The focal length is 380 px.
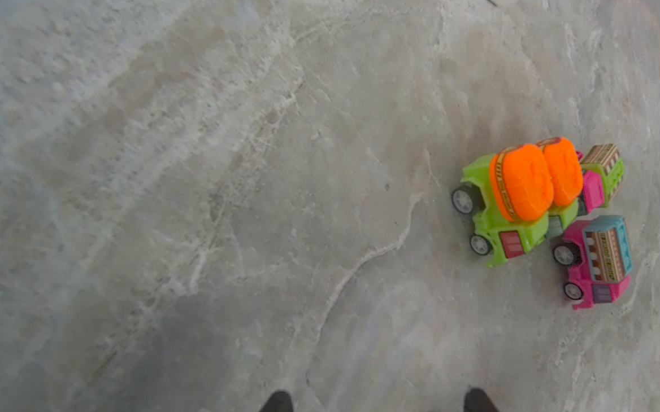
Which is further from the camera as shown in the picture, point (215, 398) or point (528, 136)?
point (528, 136)

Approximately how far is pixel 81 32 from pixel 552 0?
0.871 feet

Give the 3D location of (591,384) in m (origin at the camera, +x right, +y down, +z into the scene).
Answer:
(0.168, 0.107, 0.226)

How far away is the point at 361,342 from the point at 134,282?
3.09 inches

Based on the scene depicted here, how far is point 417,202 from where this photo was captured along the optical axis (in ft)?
0.537

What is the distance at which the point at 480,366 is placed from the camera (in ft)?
0.577

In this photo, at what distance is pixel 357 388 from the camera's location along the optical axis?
0.143 meters

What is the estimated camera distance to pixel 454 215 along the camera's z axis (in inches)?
6.88

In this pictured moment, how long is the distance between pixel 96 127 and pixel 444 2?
15.8 cm

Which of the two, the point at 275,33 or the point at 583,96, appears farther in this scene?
the point at 583,96

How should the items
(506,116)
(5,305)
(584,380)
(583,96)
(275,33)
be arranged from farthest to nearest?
(583,96) → (584,380) → (506,116) → (275,33) → (5,305)

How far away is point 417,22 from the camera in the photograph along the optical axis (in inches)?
6.74

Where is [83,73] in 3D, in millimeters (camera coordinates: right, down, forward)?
(-64, -33, 110)

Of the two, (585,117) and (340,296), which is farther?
(585,117)

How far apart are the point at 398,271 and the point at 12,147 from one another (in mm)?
124

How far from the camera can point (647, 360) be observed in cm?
26.9

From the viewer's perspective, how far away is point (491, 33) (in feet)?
0.652

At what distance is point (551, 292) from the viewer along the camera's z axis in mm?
210

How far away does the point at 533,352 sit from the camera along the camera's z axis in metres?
0.197

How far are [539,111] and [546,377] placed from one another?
0.146 m

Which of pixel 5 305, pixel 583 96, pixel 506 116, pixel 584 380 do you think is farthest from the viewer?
pixel 583 96

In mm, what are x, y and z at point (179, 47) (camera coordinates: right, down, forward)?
(-45, -45, 121)

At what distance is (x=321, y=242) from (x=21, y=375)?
0.272 feet
